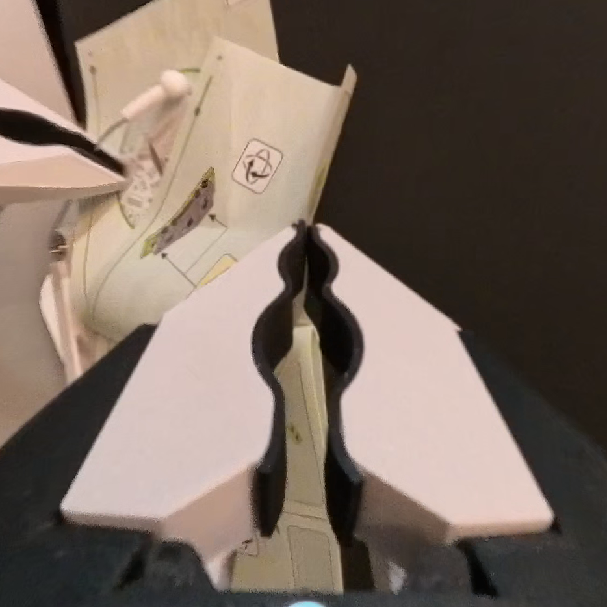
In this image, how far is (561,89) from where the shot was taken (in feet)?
0.377

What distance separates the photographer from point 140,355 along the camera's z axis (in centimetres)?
8.9

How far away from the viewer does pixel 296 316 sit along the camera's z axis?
0.541ft

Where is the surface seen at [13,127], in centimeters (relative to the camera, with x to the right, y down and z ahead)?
(-10.9, -6.7, 19.4)

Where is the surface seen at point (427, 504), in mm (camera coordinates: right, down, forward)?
(15, 25, 67)

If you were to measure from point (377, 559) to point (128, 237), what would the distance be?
146 millimetres

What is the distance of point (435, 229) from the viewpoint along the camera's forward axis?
138 mm

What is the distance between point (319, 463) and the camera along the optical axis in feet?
0.590

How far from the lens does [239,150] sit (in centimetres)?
17.0

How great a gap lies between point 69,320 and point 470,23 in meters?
0.199

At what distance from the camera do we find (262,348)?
0.096 m

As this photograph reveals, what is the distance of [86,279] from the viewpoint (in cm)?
22.0

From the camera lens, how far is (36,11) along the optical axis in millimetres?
354

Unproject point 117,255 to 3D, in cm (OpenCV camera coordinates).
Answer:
(-7.4, -2.0, 20.8)
